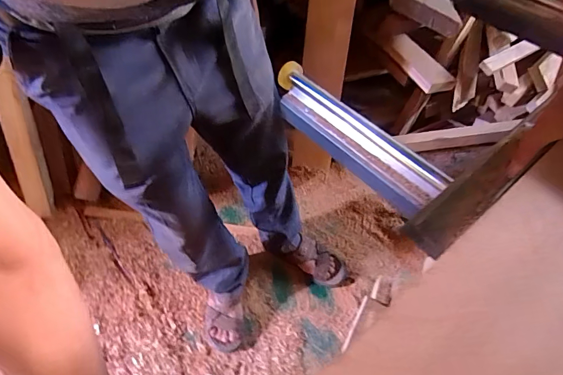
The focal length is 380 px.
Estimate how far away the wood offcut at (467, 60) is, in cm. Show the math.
Edge pixels: (475, 19), (462, 108)
Actual size: about 28.5 cm
Apparent size = sqrt((475 - 462)^2 + (108 - 19)^2) = 90 px
Depth = focal length * actual size / apparent size = 380 * 28.5 / 90 = 120.3 cm
